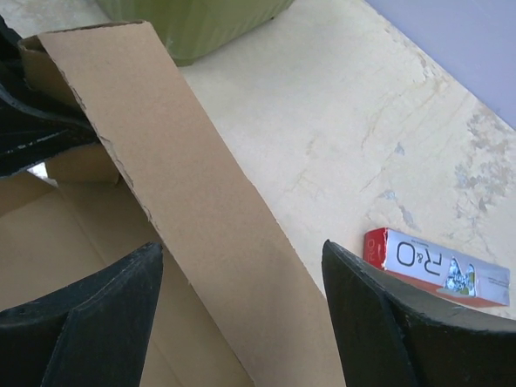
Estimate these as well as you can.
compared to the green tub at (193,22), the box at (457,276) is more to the right in this shot.
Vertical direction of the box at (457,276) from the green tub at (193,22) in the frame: down
